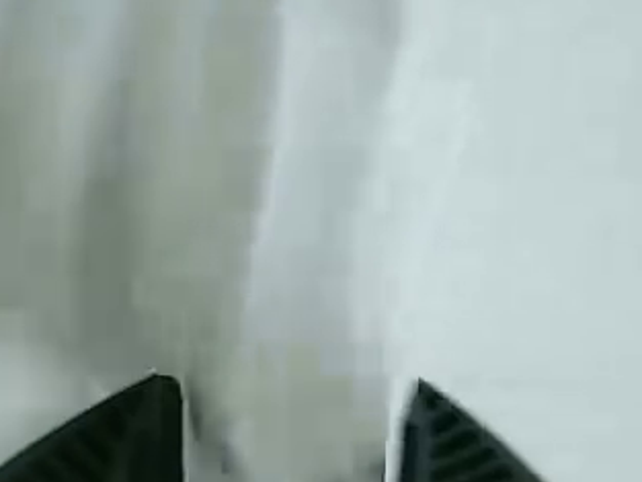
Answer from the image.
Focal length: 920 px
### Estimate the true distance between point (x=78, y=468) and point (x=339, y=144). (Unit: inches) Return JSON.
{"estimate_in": 2.5}

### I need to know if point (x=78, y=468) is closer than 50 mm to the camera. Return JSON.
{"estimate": false}

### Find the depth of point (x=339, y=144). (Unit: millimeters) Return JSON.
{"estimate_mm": 145}

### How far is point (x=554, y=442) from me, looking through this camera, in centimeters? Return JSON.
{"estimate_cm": 17.0}

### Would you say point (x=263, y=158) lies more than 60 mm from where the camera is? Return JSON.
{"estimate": true}

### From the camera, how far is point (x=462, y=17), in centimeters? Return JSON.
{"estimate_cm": 15.2}

